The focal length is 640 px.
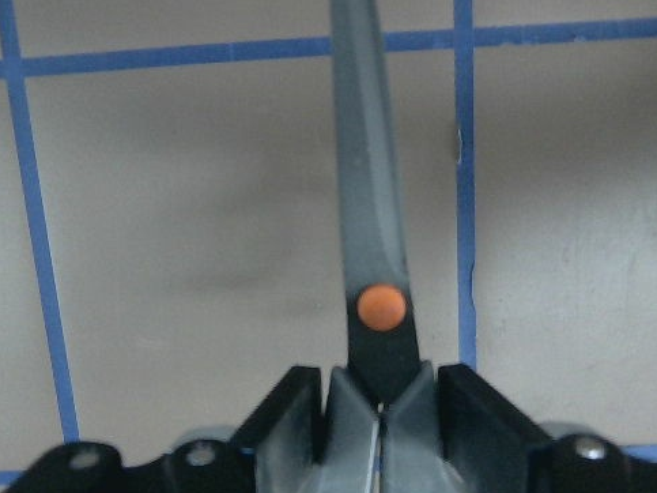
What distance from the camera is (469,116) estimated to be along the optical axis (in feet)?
1.07

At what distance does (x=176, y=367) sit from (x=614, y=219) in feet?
0.84

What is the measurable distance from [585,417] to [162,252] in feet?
0.84

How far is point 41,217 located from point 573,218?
0.29 m

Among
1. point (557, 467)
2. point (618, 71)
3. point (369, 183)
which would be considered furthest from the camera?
point (618, 71)

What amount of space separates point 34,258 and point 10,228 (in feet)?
0.07

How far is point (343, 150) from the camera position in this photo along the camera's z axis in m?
0.14

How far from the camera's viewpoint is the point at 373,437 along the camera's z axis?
0.445 feet

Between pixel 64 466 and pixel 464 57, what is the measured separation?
0.912 ft

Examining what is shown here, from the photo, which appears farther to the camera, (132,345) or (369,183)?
(132,345)

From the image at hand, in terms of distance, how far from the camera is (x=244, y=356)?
1.190ft

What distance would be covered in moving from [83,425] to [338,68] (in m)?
0.31

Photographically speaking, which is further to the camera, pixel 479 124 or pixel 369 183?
pixel 479 124

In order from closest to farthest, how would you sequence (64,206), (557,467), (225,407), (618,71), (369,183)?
(557,467) → (369,183) → (618,71) → (64,206) → (225,407)

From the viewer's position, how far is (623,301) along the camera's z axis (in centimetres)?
34.8

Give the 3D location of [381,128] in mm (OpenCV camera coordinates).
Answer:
(12, -26, 141)

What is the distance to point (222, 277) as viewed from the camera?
35.2 centimetres

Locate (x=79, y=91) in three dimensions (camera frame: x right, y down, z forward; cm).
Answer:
(-13.0, -8.0, 33.1)

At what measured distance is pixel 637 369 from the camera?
357mm

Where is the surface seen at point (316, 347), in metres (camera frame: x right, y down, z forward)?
(-0.007, 0.057, 0.360)

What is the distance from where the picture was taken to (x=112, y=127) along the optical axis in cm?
33.5

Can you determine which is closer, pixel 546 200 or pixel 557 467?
pixel 557 467

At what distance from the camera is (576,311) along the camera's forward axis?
350 mm
